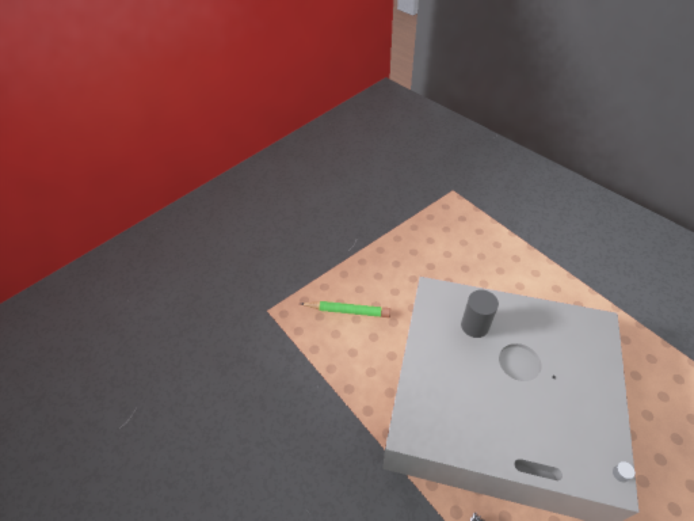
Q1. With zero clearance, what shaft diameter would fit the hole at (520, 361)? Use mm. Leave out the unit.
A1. 43

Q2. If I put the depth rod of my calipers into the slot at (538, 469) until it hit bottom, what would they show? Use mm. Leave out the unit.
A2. 16

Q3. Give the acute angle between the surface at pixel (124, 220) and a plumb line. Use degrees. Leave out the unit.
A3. 1

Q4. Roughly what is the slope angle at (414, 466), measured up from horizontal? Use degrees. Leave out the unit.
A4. 90

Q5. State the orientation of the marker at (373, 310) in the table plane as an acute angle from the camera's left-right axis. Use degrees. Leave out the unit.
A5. 8

